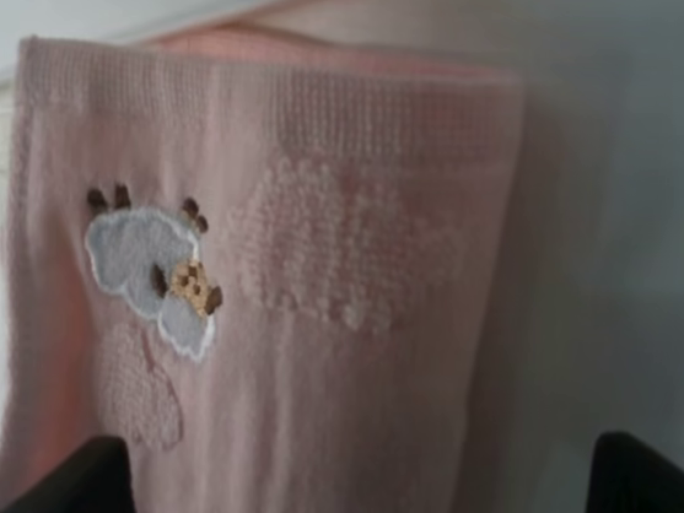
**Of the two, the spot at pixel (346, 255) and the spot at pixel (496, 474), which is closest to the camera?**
spot at pixel (346, 255)

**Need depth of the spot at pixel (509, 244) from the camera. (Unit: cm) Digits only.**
15.0

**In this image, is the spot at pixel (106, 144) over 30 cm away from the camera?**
nope

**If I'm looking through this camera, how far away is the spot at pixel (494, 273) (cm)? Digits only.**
15.3

